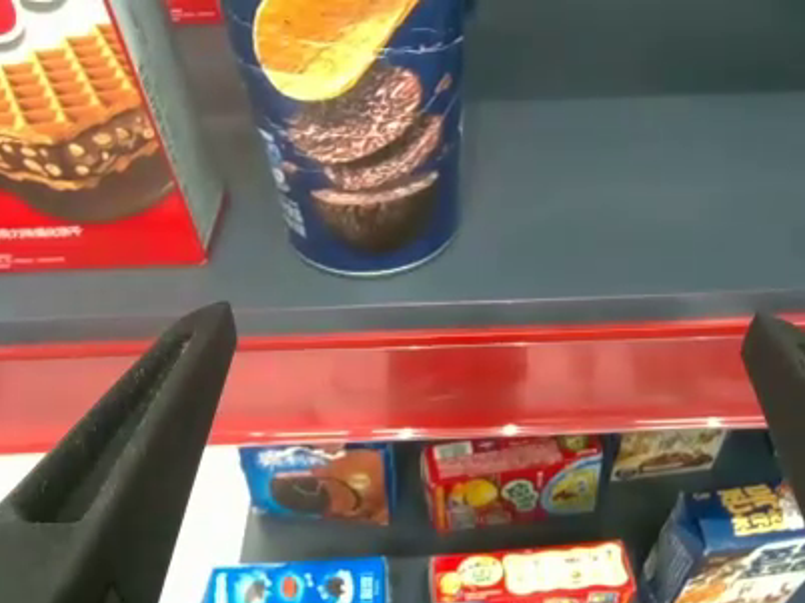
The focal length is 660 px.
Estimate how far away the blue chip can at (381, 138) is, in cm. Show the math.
Actual size ≈ 6.3 cm
Opposite edges: (261, 138), (459, 138)
Size in the image = 459 - 261 = 198 px
Depth = focal length * actual size / size in the image = 660 * 6.3 / 198 = 21.0 cm
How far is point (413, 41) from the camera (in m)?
0.18
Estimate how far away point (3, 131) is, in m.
0.20
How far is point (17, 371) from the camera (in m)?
0.22
